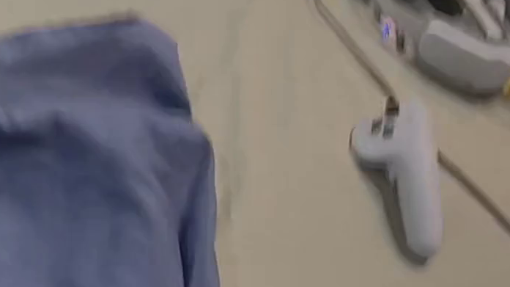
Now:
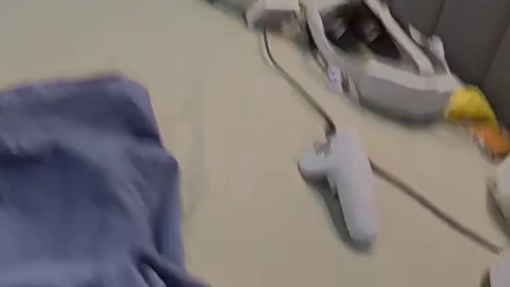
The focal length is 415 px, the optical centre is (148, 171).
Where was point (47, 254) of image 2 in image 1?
[47, 269]
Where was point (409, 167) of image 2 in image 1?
[470, 153]
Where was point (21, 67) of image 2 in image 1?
[25, 8]
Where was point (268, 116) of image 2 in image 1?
[317, 77]
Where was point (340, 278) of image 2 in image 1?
out of view
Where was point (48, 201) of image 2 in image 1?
[49, 196]
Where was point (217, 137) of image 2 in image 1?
[258, 104]
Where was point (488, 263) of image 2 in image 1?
out of view
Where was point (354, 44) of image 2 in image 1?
out of view
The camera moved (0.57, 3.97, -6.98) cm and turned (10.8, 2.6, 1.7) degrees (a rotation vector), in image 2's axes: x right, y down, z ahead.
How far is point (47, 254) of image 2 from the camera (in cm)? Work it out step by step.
In image 1: (47, 269)
Lens distortion: small
With the camera's turn undone = (47, 269) rotated by (-10.8, -2.6, -1.7) degrees = (24, 362)
Parallax in y = 362 - 254 = 108 px
Pixels from centre = 362 - 171 = 191 px
Depth = (focal length * move down - pixels from centre * move ahead) / parallax = (415 * 3.97 - 191 * (-6.98)) / 108 = (1647.55 - (-1333.18)) / 108 = 2980.73 / 108 = 27.6 cm
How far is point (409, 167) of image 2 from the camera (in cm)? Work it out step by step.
In image 1: (470, 153)
Lens distortion: too large to triangulate
Estimated depth ~ 40.3 cm
